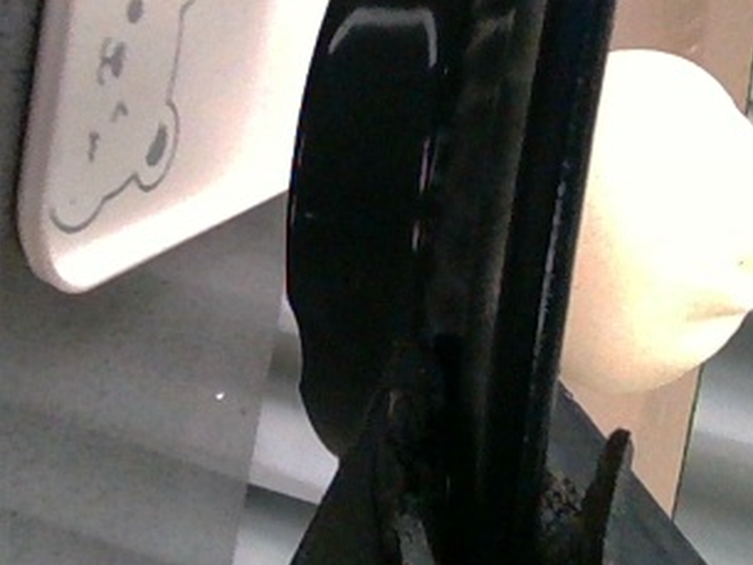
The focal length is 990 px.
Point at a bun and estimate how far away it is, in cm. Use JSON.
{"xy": [677, 213], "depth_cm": 14.4}
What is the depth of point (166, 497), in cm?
48.4
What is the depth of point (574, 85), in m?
0.071
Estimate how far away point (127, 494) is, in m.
0.433
